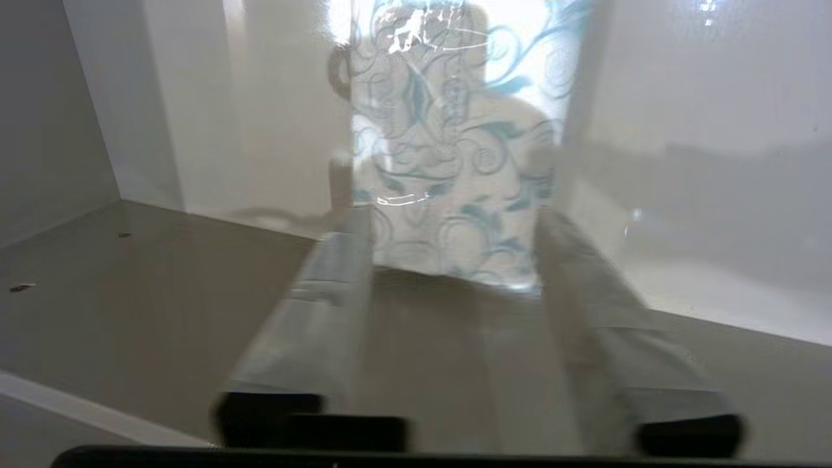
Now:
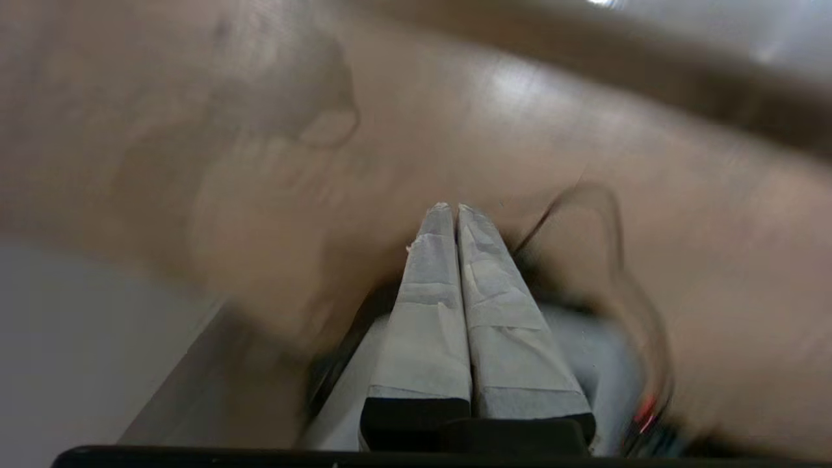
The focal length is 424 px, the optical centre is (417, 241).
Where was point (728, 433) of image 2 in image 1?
out of view
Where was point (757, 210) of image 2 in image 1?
out of view
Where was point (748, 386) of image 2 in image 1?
out of view
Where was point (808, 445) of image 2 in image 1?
out of view
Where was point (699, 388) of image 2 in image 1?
out of view
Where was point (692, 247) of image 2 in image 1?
out of view
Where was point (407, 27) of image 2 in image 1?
out of view
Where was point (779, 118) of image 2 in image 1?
out of view
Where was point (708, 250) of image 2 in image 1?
out of view
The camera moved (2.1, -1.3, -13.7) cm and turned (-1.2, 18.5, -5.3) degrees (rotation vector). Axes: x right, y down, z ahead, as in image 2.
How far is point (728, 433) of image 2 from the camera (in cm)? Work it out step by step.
In image 1: out of view, so can't triangulate
Estimated depth ≈ 101.6 cm
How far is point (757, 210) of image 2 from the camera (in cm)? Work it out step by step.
In image 1: out of view, so can't triangulate
Estimated depth ≈ 78.3 cm
